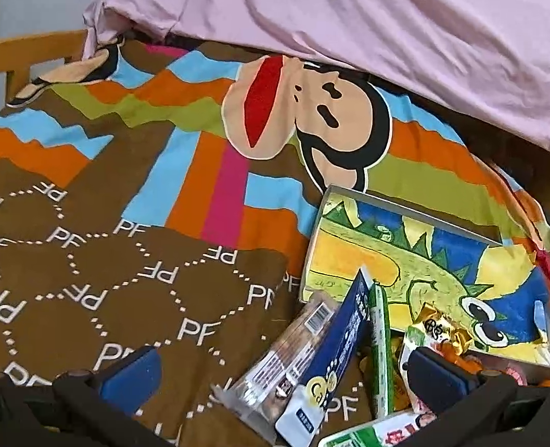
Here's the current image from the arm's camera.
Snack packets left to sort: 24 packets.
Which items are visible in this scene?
A patterned blanket, a pink cloth, a shallow tray with a cartoon picture, several snack packets and two gripper fingers are visible.
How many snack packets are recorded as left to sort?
24 packets.
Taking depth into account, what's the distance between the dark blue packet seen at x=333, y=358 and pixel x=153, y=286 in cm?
16.6 cm
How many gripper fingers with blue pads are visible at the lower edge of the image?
Two gripper fingers with blue pads are visible.
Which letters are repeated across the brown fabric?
The letters PF.
